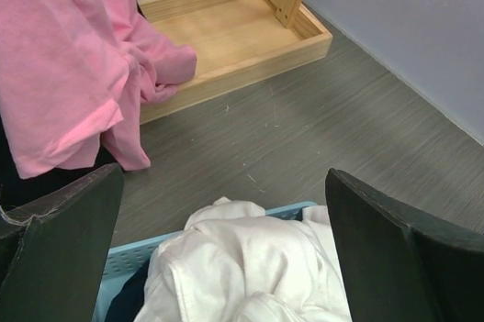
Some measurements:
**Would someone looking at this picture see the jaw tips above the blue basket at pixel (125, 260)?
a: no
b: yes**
b

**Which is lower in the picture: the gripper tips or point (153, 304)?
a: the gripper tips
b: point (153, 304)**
b

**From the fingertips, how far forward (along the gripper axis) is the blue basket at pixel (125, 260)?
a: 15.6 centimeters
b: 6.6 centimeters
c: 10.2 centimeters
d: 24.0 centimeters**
b

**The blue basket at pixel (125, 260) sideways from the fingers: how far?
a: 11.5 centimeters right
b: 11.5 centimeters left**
b

